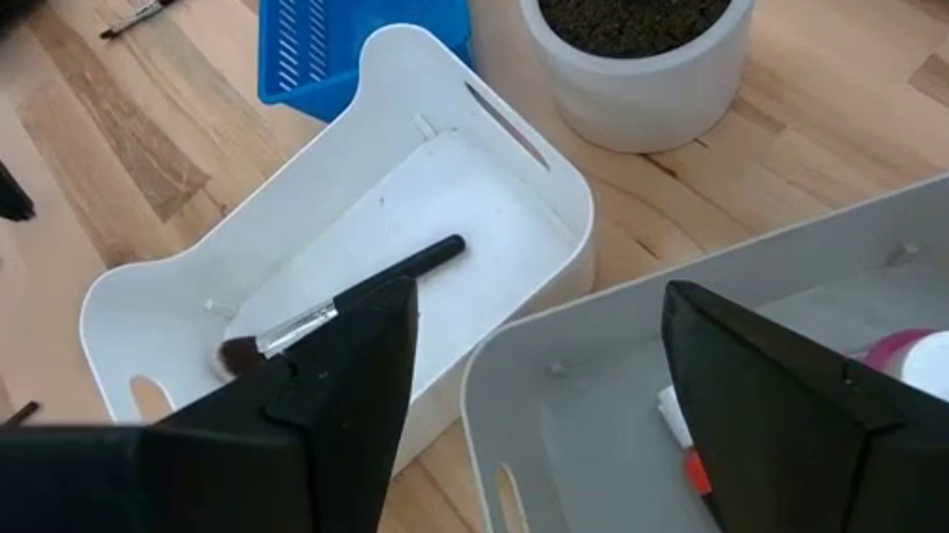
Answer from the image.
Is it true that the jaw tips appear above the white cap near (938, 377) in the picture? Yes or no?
yes
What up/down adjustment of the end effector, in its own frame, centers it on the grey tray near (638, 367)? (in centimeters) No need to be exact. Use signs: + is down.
10
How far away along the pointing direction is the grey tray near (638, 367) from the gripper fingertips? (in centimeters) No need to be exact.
12
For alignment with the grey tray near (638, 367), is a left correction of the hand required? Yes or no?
no
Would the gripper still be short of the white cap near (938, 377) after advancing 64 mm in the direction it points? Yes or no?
no
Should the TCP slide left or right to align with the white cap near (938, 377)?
right
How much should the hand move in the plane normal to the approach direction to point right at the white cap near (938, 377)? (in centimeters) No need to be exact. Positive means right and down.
(10, 4)
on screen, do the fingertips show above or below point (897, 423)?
above
